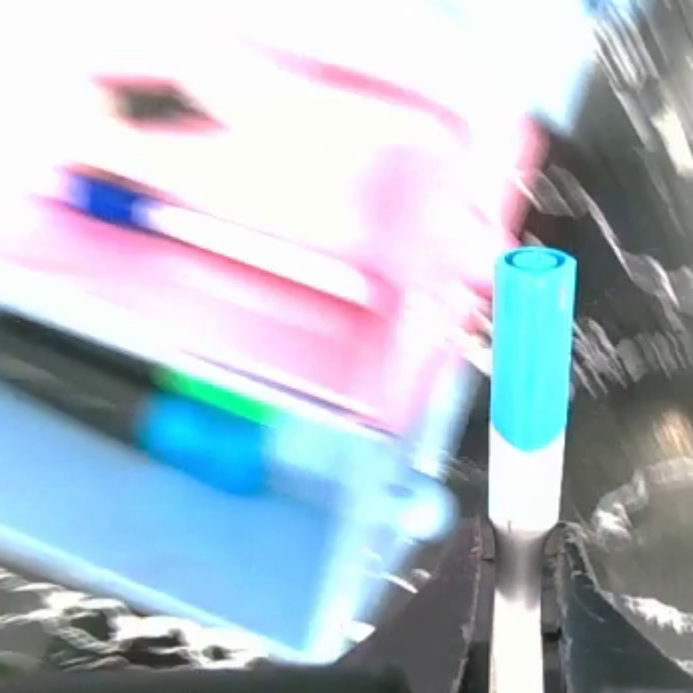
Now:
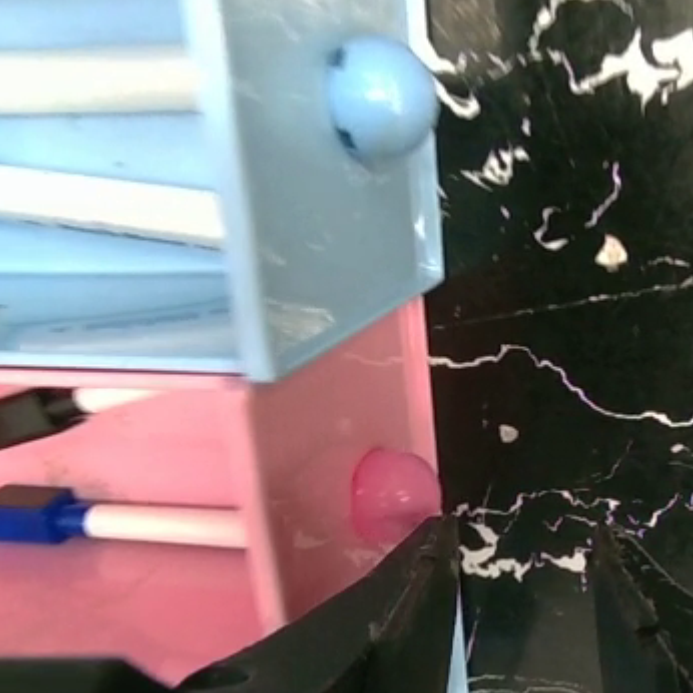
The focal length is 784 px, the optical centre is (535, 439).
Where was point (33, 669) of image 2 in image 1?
on the gripper
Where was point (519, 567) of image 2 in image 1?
hidden
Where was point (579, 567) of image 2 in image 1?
hidden
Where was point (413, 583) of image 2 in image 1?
on the gripper
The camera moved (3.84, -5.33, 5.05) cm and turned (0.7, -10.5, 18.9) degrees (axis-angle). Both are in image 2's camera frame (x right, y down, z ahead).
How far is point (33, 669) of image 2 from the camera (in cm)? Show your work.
In image 1: it moves with the camera, so can't triangulate
Depth ≈ 3.4 cm
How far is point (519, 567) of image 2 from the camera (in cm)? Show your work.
In image 1: hidden, so can't triangulate
Depth ≈ 20.0 cm
